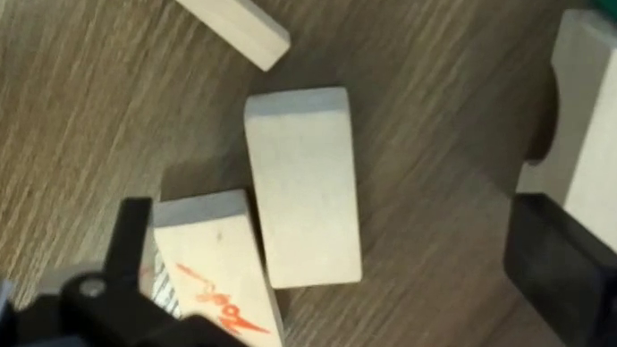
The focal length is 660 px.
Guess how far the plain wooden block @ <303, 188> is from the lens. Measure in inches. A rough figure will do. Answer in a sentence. The scene depth at the plain wooden block @ <303, 188> is 7 in.
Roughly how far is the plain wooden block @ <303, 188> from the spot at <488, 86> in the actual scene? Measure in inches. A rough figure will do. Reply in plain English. Straight-line distance, the plain wooden block @ <303, 188> to the spot at <488, 86>: 2 in.
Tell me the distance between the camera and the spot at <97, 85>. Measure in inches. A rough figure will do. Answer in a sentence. The distance from the camera to the spot at <97, 85> is 7 in.
